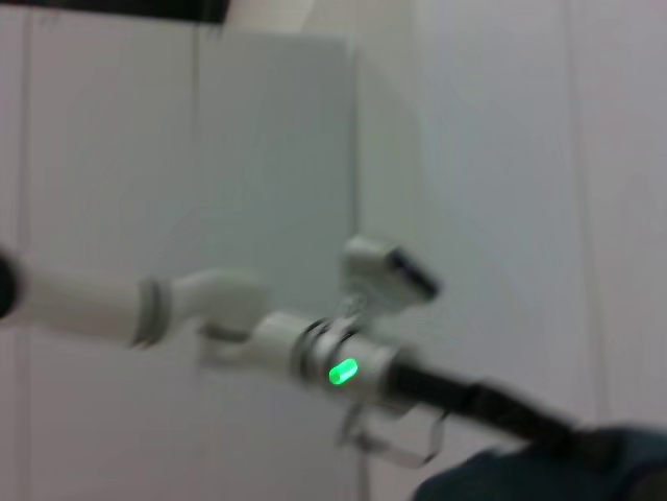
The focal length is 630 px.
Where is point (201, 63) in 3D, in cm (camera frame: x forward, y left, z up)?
(144.4, 31.6, 43.1)

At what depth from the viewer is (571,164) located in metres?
0.80

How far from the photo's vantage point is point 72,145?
138.7cm

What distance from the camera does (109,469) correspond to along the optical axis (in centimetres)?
143.5

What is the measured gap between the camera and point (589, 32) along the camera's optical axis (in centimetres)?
76.8

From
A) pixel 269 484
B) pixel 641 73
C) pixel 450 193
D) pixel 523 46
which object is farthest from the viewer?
pixel 269 484

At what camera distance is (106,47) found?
1405 mm

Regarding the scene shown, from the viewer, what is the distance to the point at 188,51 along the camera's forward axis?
4.722 feet

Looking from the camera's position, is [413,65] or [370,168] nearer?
[413,65]

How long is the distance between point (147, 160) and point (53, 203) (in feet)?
0.71

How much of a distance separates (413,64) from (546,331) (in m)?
0.65

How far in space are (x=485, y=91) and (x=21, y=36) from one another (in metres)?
1.01

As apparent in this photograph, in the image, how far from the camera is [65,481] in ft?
4.66

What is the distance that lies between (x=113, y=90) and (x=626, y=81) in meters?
1.09

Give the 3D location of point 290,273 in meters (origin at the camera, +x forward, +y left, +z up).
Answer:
(1.465, 0.117, -0.050)

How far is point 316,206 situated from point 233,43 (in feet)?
1.37

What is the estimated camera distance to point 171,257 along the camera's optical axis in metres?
1.42

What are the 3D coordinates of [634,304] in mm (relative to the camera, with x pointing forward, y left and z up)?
(694, -320, -56)

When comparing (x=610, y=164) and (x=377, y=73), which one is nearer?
(x=610, y=164)

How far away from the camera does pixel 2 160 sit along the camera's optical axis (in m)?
1.36

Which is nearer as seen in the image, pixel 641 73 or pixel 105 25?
pixel 641 73

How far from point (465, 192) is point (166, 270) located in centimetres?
72.3

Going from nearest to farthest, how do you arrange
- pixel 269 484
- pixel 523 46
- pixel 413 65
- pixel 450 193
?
pixel 523 46 < pixel 450 193 < pixel 413 65 < pixel 269 484
